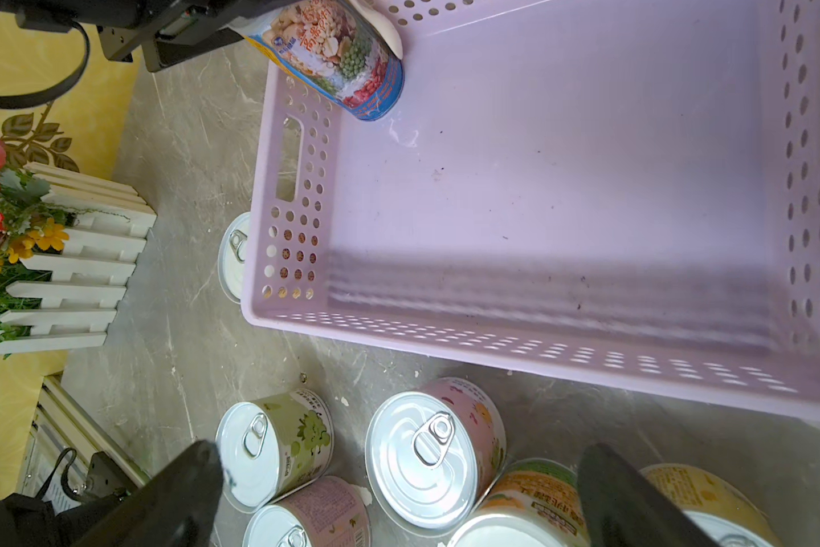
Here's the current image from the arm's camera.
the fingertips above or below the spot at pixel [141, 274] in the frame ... Below
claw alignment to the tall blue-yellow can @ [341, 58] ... 3.9cm left; 7.4cm up
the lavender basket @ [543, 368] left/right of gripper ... Right
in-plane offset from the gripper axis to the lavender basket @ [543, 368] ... 7.3cm right; 4.7cm down
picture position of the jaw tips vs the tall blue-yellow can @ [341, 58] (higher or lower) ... Lower
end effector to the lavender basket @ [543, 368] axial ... 8.0cm
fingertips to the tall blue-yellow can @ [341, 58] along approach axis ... 25.2cm
